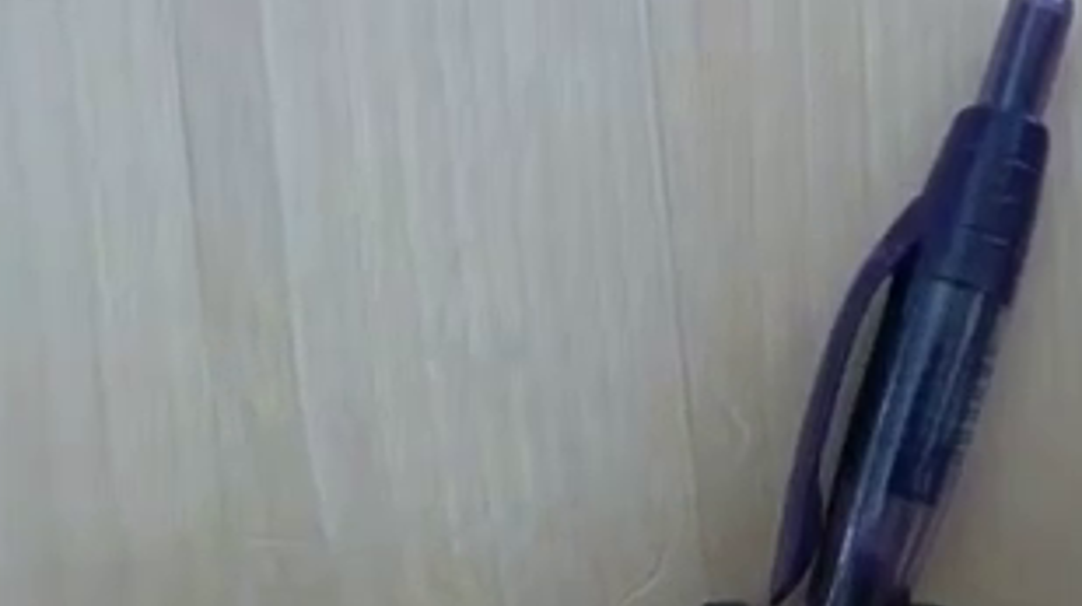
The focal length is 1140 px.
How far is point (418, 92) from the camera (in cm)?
10.8
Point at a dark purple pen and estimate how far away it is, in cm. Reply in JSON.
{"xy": [947, 260], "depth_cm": 9.8}
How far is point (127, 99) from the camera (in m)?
0.109
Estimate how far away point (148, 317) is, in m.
0.109
